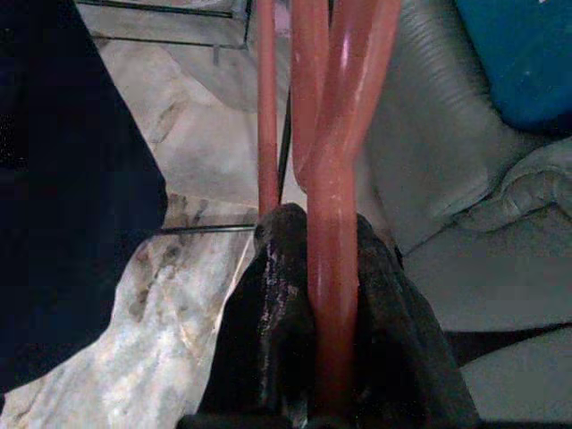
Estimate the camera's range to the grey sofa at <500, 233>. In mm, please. about 566 mm
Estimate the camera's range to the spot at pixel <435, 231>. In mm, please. about 715 mm
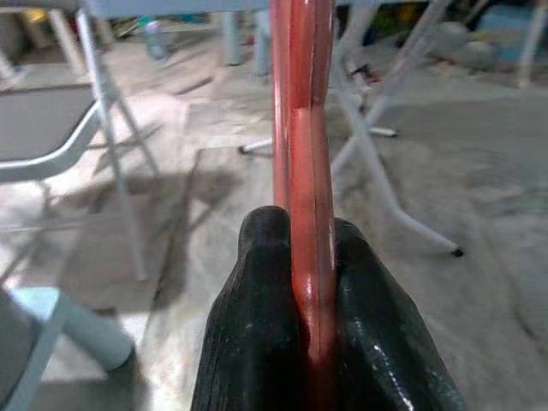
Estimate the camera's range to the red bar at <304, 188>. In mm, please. about 69 mm
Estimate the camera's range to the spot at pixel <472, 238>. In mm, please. about 995 mm
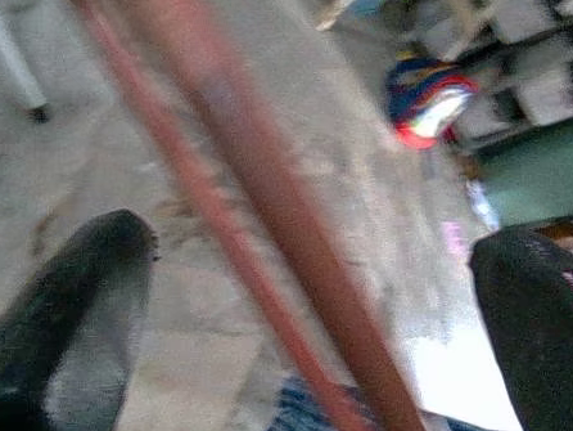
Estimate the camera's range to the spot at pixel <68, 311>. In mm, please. about 66 mm
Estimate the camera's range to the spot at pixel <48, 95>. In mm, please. about 918 mm
